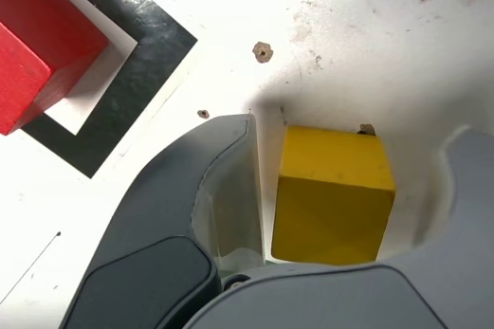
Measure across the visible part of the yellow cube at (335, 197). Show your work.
Physical size: about 3.9 cm
Edges: (277, 191), (393, 204)
Apparent size = sqrt((393 - 277)^2 + (204 - 191)^2) = 117 px
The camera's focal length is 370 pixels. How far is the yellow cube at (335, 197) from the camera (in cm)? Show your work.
Depth = focal length * physical size / apparent size = 370 * 3.9 / 117 = 12.3 cm
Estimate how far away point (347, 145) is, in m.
0.149
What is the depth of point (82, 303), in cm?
6.5
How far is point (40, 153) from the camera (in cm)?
19.0
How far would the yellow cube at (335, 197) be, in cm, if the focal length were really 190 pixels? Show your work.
Depth = focal length * physical size / apparent size = 190 * 3.9 / 117 = 6.3 cm
